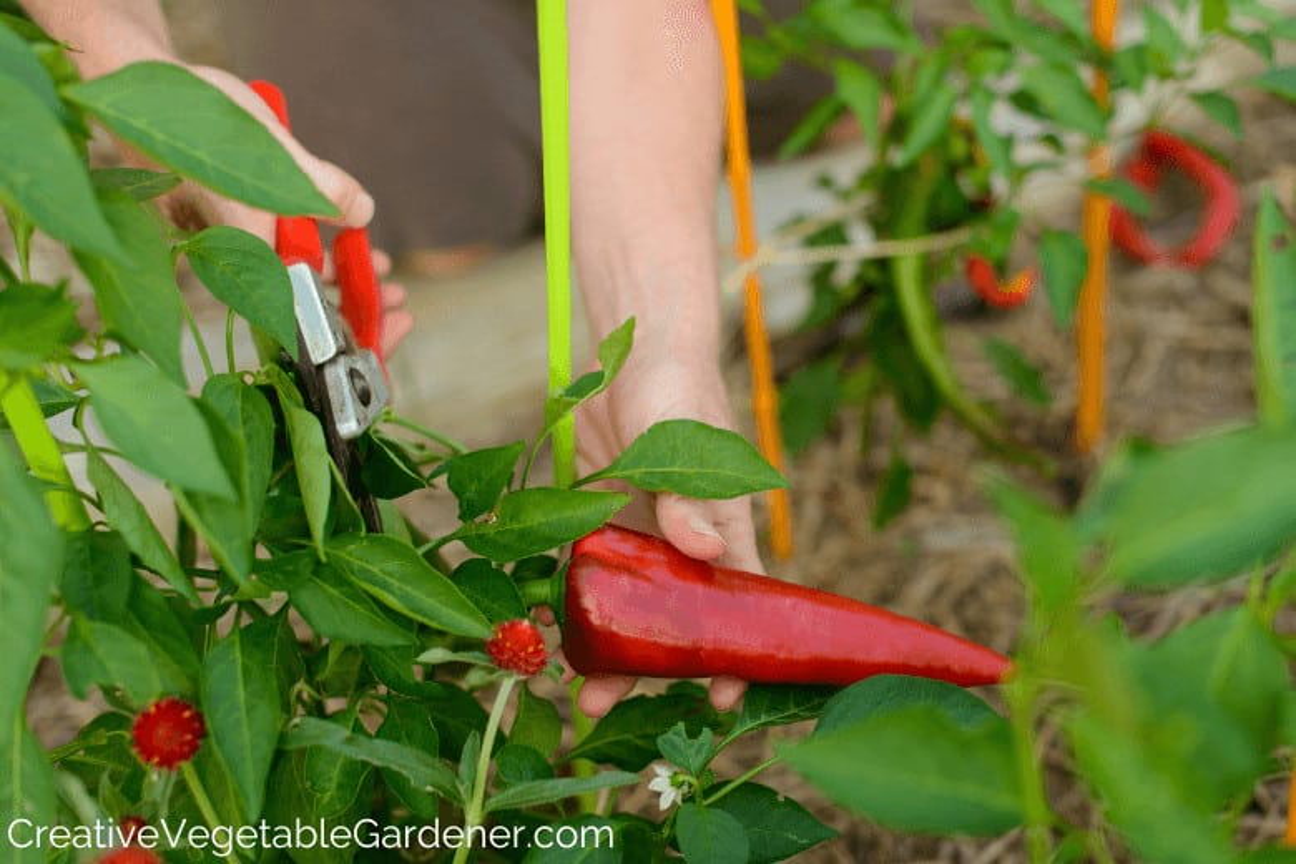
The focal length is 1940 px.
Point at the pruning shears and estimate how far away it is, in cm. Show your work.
Pixel: (334, 334)
Edge pixels: (274, 85), (374, 530)
Size in pixels = √((374 - 274)² + (530 - 85)²) = 456 px
True size ≈ 17.9 cm
Distance from the camera = focal length · true size / size in pixels = 1940 · 17.9 / 456 = 76.2 cm
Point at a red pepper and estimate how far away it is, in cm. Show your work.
Pixel: (740, 623)
Edge pixels: (567, 594), (1009, 667)
Size in pixels = √((1009 - 567)² + (667 - 594)²) = 448 px
True size ≈ 18.0 cm
Distance from the camera = focal length · true size / size in pixels = 1940 · 18.0 / 448 = 77.9 cm
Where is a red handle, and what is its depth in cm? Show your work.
Pixel: (291, 226)
Edge pixels: (268, 82), (311, 268)
Size in pixels = √((311 - 268)² + (268 - 82)²) = 191 px
True size ≈ 7.9 cm
Distance from the camera = focal length · true size / size in pixels = 1940 · 7.9 / 191 = 80.2 cm
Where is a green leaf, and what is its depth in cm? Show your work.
Pixel: (201, 135)
Edge pixels: (95, 78), (334, 211)
Size in pixels = √((334 - 95)² + (211 - 78)²) = 274 px
True size ≈ 8.2 cm
Distance from the camera = focal length · true size / size in pixels = 1940 · 8.2 / 274 = 58.1 cm
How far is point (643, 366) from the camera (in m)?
0.906
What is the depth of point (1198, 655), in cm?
54.1
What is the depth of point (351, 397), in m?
0.745
